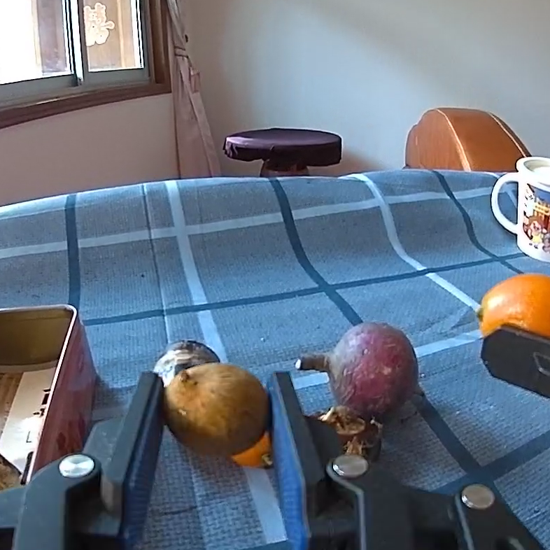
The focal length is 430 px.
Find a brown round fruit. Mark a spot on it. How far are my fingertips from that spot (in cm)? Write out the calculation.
Where the fingertips would meet: at (213, 388), depth ~ 13.1 cm
Brown round fruit: at (217, 406), depth ~ 10.4 cm
Forward = object depth - fingertip depth = 10.4 - 13.1 = -2.7 cm
Right of the fingertips ~ 0.1 cm
Down from the fingertips ~ -0.3 cm
Total distance = sqrt(forward**2 + right**2 + down**2) = sqrt((-2.7)**2 + 0.1**2 + (-0.3)**2) = 2.7 cm
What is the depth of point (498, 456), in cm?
17.4
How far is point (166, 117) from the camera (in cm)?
226.4
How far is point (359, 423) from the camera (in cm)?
18.4
